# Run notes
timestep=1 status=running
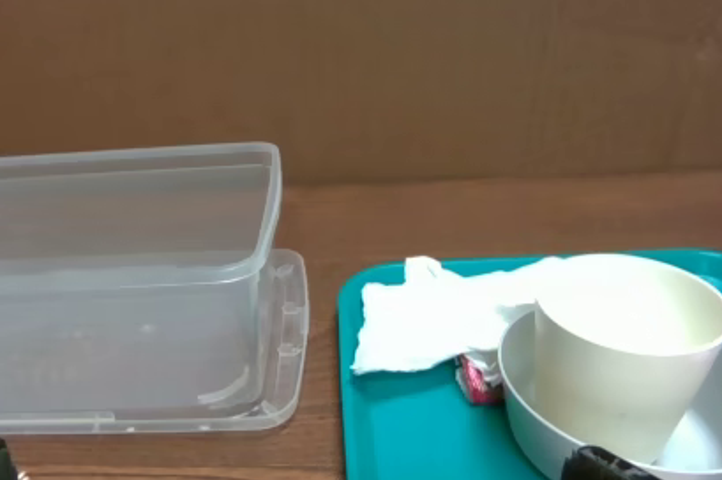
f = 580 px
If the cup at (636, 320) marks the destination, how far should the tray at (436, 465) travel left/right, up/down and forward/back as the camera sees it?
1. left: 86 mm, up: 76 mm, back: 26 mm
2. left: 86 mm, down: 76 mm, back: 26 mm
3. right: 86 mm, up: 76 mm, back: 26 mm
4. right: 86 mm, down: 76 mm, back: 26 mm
3
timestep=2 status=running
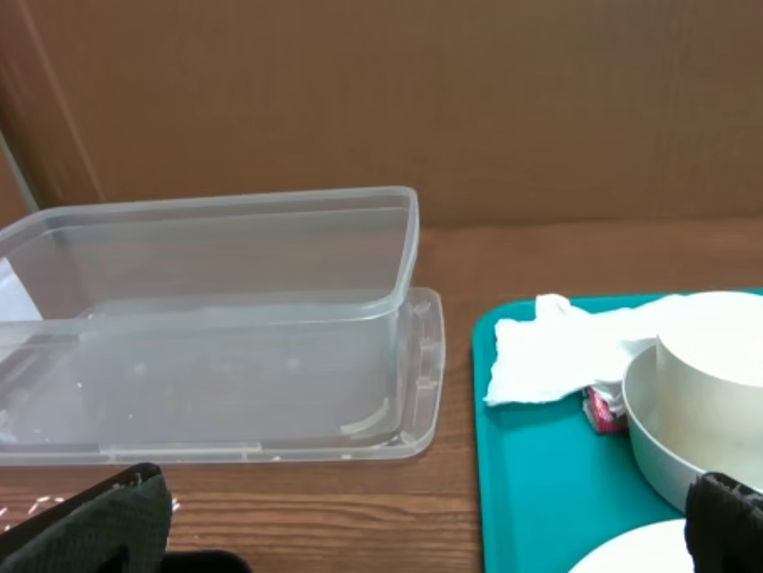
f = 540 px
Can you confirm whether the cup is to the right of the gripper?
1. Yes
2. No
1
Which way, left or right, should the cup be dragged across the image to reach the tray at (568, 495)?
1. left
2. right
1
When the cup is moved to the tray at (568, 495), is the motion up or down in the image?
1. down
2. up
1
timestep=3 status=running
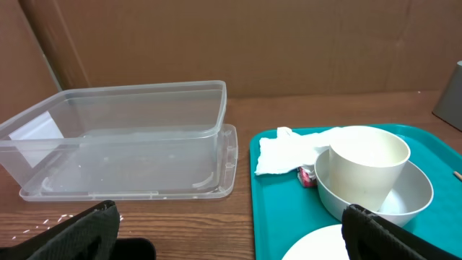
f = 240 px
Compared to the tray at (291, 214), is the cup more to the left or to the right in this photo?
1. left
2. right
2
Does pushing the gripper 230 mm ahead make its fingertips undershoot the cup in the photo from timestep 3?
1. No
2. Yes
1
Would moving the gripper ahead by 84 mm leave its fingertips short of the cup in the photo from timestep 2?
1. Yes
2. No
1
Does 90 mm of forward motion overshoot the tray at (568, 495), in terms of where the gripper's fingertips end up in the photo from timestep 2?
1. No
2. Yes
1
